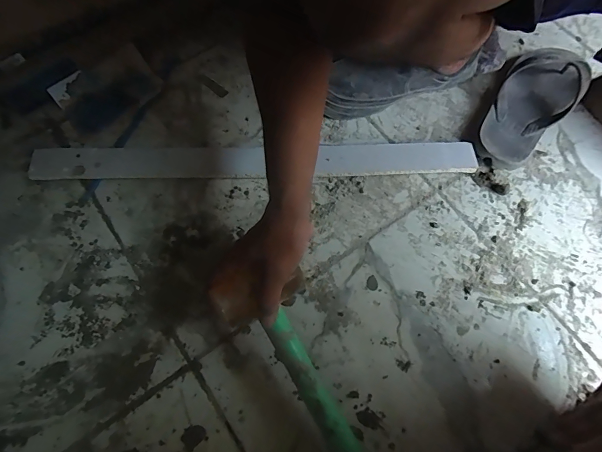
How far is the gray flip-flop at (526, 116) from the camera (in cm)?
51.5
